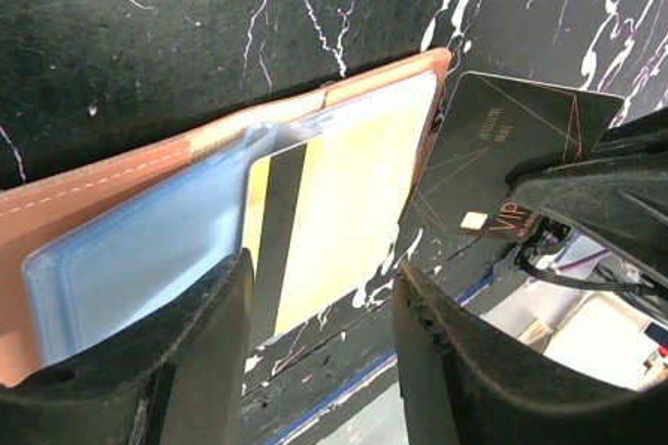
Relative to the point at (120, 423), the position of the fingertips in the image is higher.
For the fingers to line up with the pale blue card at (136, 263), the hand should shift 4.2cm left.
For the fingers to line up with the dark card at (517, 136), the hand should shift 6.7cm right.
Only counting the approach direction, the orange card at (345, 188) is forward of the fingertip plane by 3.9cm.
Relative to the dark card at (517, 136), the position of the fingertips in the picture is lower.
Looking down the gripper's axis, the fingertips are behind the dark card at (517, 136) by 6.3cm.
